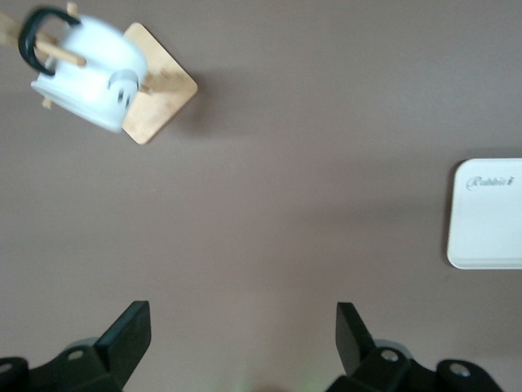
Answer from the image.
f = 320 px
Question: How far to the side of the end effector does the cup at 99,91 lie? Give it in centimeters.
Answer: 16.1 cm to the left

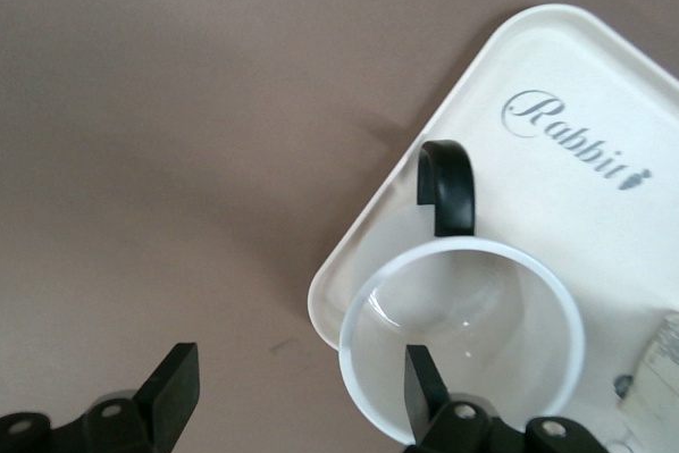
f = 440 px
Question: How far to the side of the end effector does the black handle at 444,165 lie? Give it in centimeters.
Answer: 5.6 cm to the right

